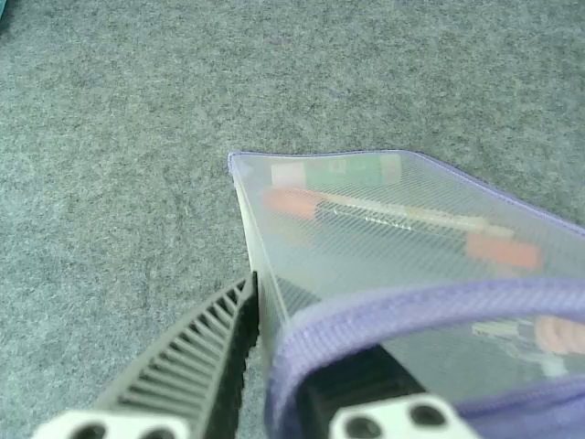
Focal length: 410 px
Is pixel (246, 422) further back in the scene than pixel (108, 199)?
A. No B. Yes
A.

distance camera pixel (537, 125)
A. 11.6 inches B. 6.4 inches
A.

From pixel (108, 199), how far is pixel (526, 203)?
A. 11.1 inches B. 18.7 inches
A.

